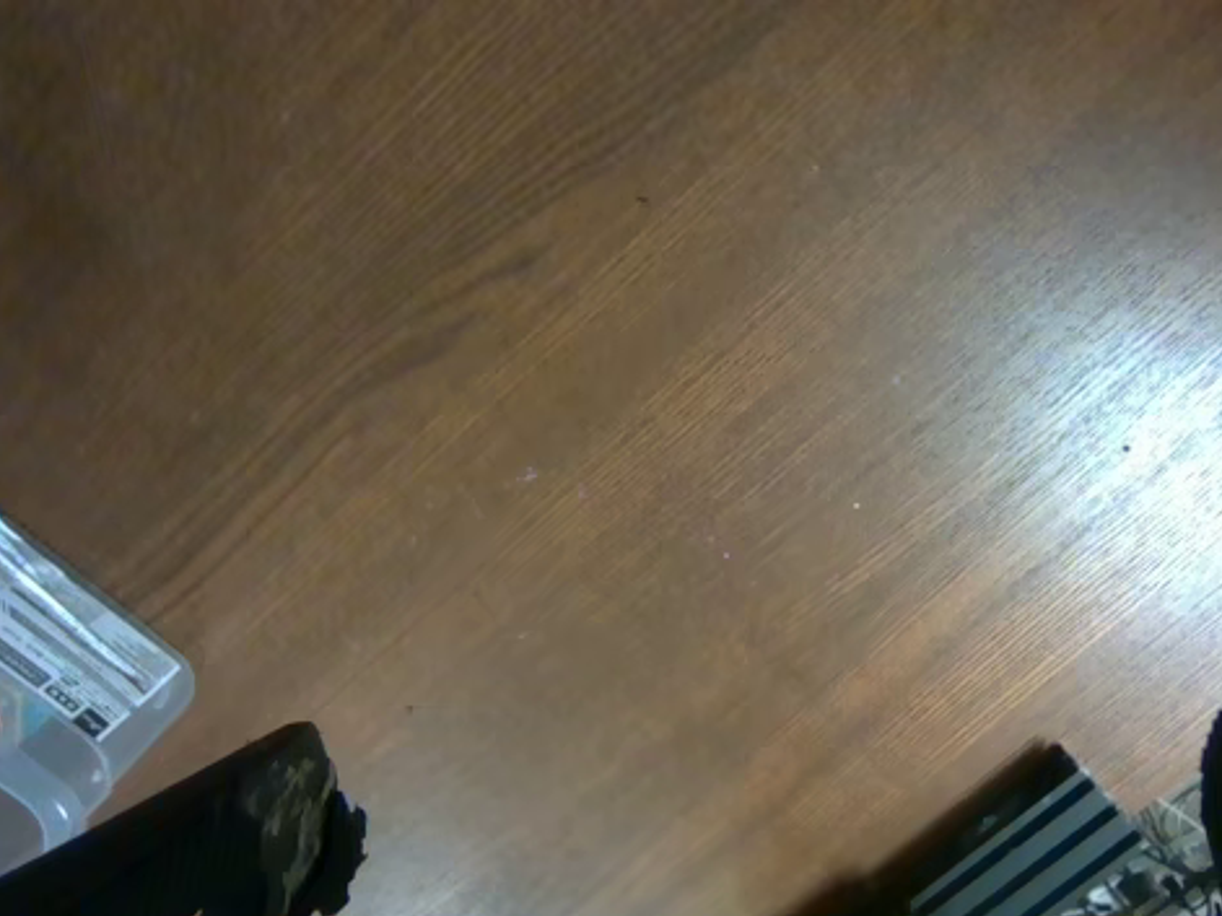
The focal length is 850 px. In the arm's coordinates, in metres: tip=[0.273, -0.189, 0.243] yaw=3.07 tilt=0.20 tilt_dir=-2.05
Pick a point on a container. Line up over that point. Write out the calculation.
Container: pixel (55, 686)
Where the gripper would land: (690, 398)
Gap right in the image ≈ -0.224 m
Gap up in the image ≈ -0.091 m
Image right, in the arm's axes = (cos(yaw), sin(yaw)) = (cos(3.07), sin(3.07)) = (-0.997, 0.072)
Image up, in the arm's axes = (-sin(yaw), cos(yaw)) = (-0.072, -0.997)
Move = gap right · image right + gap up · image up = -0.224 · (-0.997, 0.072) + (-0.091) · (-0.072, -0.997) = (0.230, 0.075) m
Target = tip + move = (0.273, -0.189) + (0.230, 0.075) = (0.503, -0.114) m
Length of the move = √(0.230² + 0.075²) = 0.242 m
Lined up before the move (within 0.02 m)? 0.242 ≥ 0.02, so no
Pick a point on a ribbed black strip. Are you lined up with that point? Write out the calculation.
Ribbed black strip: pixel (1070, 800)
Where the gripper would land: (690, 398)
Gap right in the image ≈ 0.176 m
Gap up in the image ≈ -0.190 m
Image right, in the arm's axes = (cos(yaw), sin(yaw)) = (cos(3.07), sin(3.07)) = (-0.997, 0.072)
Image up, in the arm's axes = (-sin(yaw), cos(yaw)) = (-0.072, -0.997)
Move = gap right · image right + gap up · image up = 0.176 · (-0.997, 0.072) + (-0.190) · (-0.072, -0.997) = (-0.162, 0.202) m
Target = tip + move = (0.273, -0.189) + (-0.162, 0.202) = (0.111, 0.013) m
Length of the move = √((-0.162)² + 0.202²) = 0.259 m
Lined up (within 0.02 m)? 0.259 ≥ 0.02, so no
